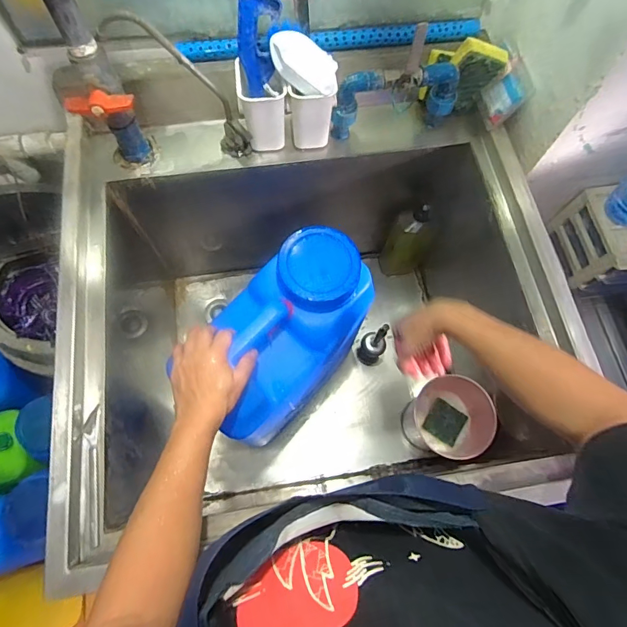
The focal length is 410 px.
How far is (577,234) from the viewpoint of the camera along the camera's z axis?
2.724ft

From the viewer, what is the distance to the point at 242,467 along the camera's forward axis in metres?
0.91

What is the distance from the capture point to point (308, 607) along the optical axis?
257mm

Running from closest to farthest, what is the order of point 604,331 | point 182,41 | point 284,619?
point 284,619 < point 182,41 < point 604,331

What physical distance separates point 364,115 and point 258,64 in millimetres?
203

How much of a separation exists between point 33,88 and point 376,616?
91.1 cm

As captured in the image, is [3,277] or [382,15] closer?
[382,15]

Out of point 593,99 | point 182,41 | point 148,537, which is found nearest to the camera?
point 148,537

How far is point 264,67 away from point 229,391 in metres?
0.48

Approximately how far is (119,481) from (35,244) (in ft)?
2.12

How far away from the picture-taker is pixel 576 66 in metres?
0.56

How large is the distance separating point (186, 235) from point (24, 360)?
18.45 inches

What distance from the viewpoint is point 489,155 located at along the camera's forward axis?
0.72 meters

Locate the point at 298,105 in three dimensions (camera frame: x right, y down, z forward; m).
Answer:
(-0.022, -0.311, 0.619)

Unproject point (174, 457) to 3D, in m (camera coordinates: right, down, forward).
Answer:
(-0.153, 0.159, 0.456)

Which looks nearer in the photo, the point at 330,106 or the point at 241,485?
the point at 330,106

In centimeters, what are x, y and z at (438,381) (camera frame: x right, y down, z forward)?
(26.6, 14.4, 88.4)

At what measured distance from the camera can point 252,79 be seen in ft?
2.06

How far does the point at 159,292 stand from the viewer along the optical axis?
3.397 ft

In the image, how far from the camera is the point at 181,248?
3.531 feet

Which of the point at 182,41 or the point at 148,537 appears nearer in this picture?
the point at 148,537

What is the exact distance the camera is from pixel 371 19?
2.215 feet

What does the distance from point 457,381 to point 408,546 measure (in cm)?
62.7
